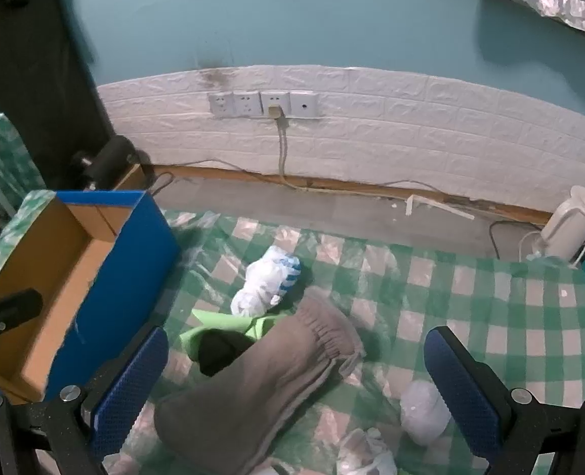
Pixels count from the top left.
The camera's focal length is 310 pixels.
Ranking point x=410, y=451 and point x=145, y=343 by depth, the farther comes out as point x=410, y=451.
Taking depth into account, point x=110, y=267 and point x=481, y=325 are 42.5 centimeters apart.
The distance from the camera to point x=433, y=324 is 33.0 centimeters.
The distance separating point x=203, y=444 and point x=399, y=206 is roughly 86.5 centimeters.
The distance from the camera to point x=481, y=325 is 31.6 centimeters.
